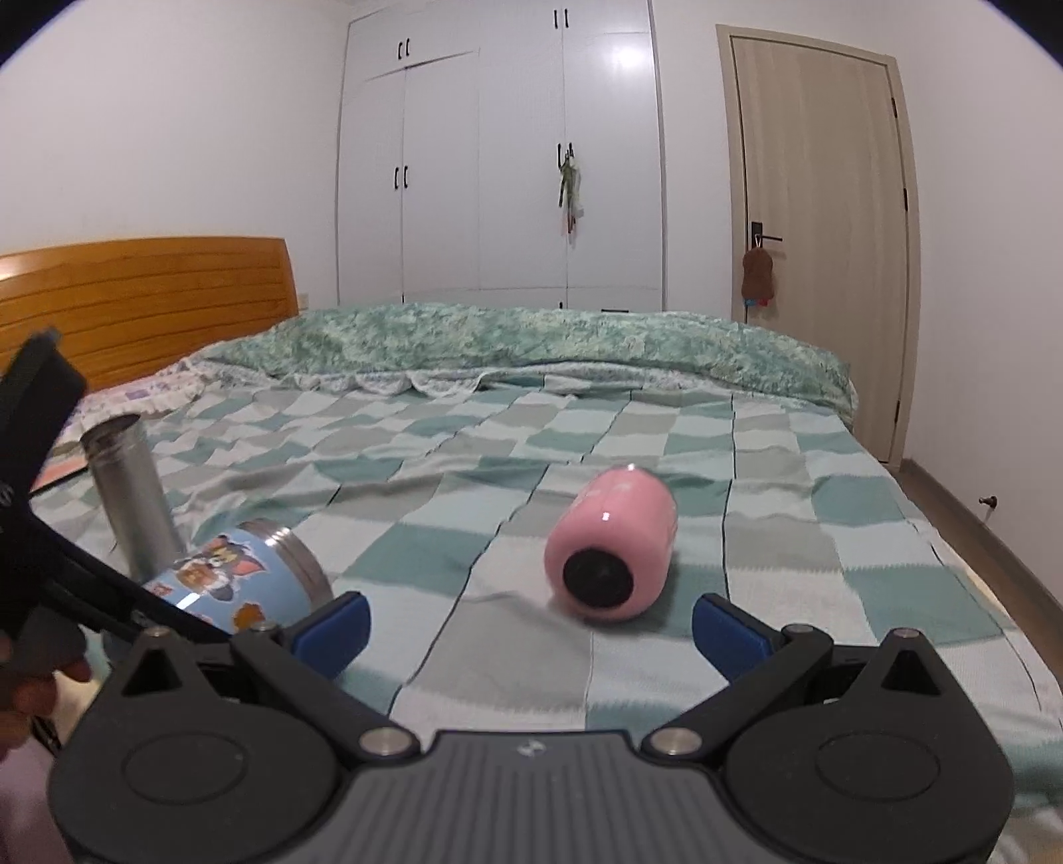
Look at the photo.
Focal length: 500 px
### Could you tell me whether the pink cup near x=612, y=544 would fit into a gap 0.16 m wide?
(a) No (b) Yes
(b) Yes

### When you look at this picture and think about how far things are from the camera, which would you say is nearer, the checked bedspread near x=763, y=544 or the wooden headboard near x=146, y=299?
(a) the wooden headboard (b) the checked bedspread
(b) the checked bedspread

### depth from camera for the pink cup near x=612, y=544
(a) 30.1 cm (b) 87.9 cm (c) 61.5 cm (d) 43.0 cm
(a) 30.1 cm

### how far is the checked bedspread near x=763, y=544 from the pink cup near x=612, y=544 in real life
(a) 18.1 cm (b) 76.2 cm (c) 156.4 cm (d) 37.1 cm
(a) 18.1 cm

